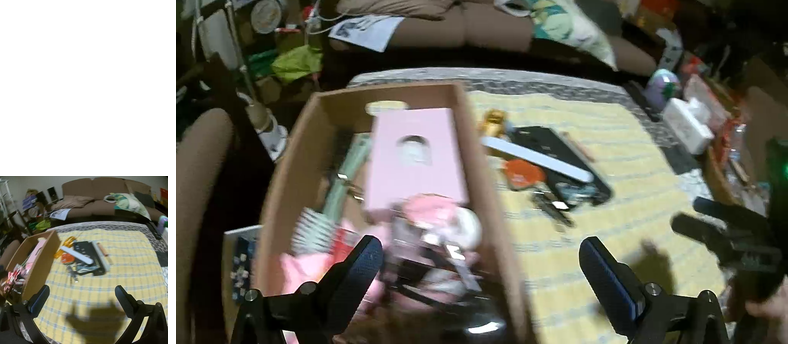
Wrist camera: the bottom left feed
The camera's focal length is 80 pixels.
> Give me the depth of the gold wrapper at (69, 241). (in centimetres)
37.4 centimetres
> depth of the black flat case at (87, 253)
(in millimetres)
315 millimetres
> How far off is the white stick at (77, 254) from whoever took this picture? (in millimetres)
302 millimetres
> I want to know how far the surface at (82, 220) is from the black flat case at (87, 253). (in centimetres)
80.4 centimetres
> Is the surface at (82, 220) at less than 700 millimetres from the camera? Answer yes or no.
No
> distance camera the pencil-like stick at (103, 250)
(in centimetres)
31.8 centimetres
